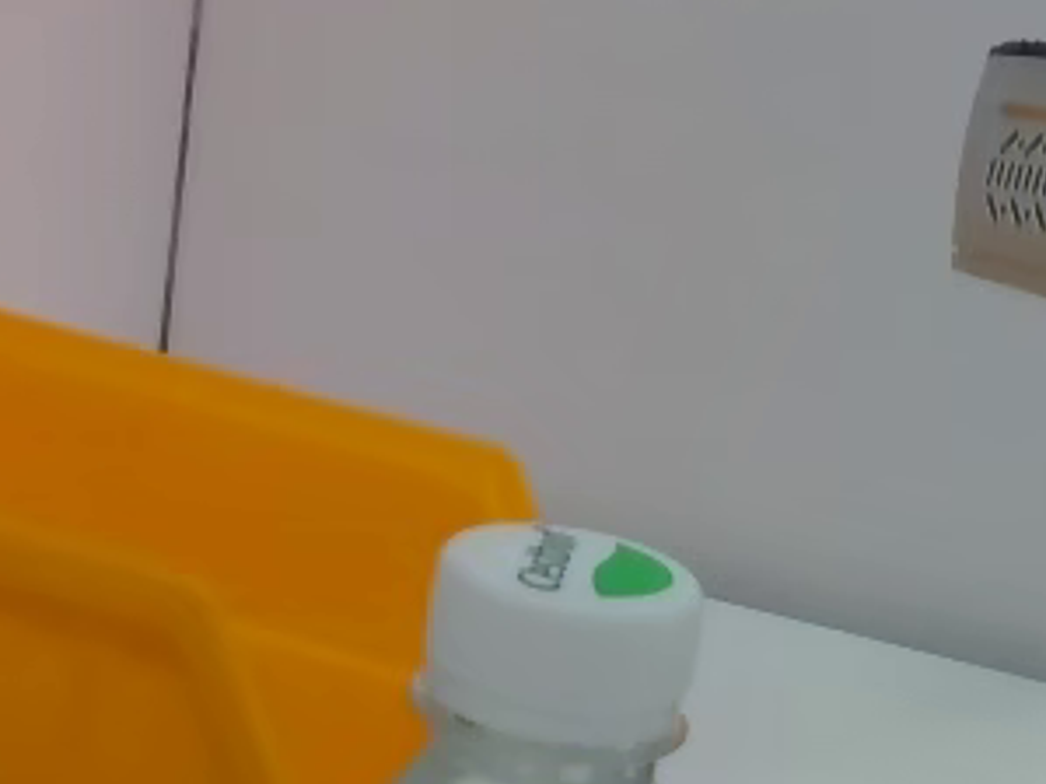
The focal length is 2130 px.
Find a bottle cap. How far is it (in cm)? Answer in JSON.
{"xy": [564, 631], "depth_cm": 23.4}
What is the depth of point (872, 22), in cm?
79.1
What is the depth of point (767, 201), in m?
0.818
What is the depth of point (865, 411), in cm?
83.7
